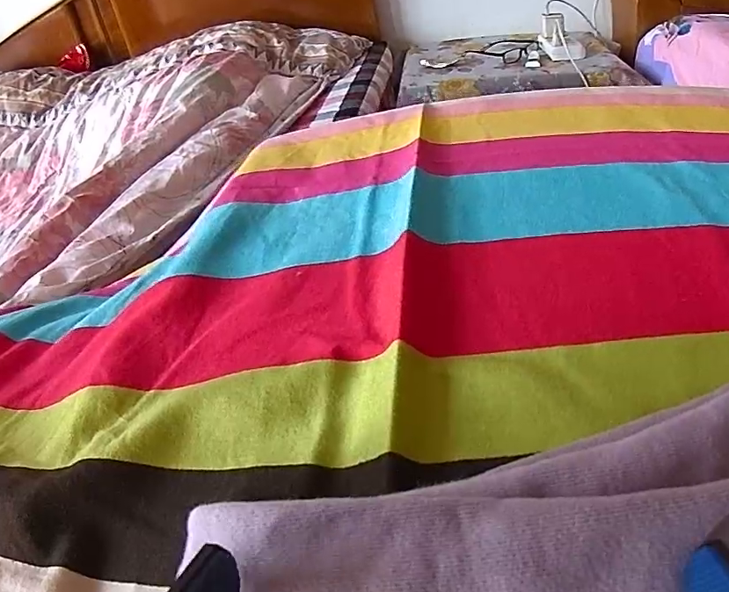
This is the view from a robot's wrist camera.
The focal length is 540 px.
Point (127, 350) appears at a camera distance of 9.2 in.
Point (499, 109) is at a depth of 13.6 in.
The distance from point (531, 29) to point (499, 109) is 46.3 in.
Point (342, 113) has a depth from the camera of 37.6 in.
Of the pair point (491, 435) and point (685, 551), the one farther out is point (491, 435).
Looking through the camera, point (531, 29) is about 51.0 in away.
The camera's distance to point (387, 187) comes out to 11.3 in.
